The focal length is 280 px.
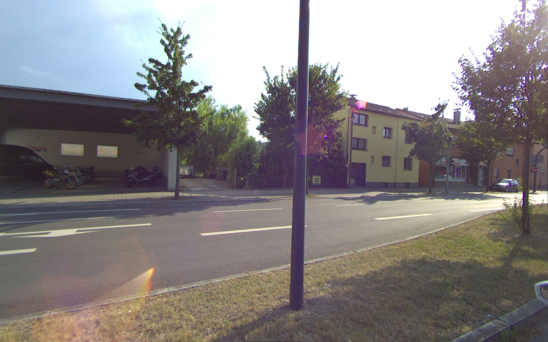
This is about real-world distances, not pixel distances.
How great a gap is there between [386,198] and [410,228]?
9.37 meters

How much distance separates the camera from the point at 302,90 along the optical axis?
2.66 metres

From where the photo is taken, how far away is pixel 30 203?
10774mm

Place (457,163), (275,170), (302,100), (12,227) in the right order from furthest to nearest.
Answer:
(457,163)
(275,170)
(12,227)
(302,100)

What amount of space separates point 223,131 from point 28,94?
15.1 metres

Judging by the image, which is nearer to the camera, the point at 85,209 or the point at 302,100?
the point at 302,100

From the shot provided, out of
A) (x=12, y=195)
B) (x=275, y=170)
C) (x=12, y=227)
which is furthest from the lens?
(x=275, y=170)

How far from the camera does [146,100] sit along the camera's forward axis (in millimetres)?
13825

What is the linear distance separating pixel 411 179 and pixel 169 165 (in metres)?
25.1

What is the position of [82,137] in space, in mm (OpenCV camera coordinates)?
(-21433, -3825, 31120)

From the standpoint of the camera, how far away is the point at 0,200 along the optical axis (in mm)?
11200

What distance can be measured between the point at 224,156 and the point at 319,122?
12475mm

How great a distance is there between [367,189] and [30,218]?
66.4 ft

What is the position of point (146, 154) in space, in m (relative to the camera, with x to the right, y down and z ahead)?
(-15.66, -2.11, 33.92)

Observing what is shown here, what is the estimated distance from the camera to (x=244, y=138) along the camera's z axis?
25.9 m

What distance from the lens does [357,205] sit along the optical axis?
41.9 feet

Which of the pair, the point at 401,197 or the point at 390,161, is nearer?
the point at 401,197

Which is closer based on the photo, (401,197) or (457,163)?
(401,197)

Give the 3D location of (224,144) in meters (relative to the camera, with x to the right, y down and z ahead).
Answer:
(-5.43, -2.89, 29.53)

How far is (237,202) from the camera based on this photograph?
13.0 metres

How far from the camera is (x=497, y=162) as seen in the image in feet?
132

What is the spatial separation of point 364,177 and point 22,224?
24671 millimetres

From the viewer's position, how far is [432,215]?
32.6 ft
